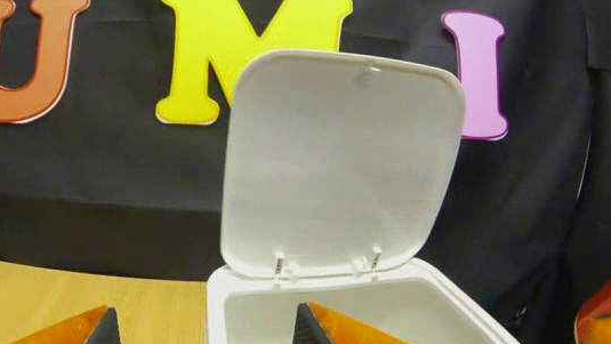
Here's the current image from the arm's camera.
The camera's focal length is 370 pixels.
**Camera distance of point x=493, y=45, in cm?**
69.0 centimetres

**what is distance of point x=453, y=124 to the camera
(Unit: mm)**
287 millimetres

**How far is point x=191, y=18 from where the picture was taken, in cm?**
54.5 centimetres

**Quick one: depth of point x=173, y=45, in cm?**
55.2 centimetres

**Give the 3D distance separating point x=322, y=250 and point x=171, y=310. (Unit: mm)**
460 millimetres

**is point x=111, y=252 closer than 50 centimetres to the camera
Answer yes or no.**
no

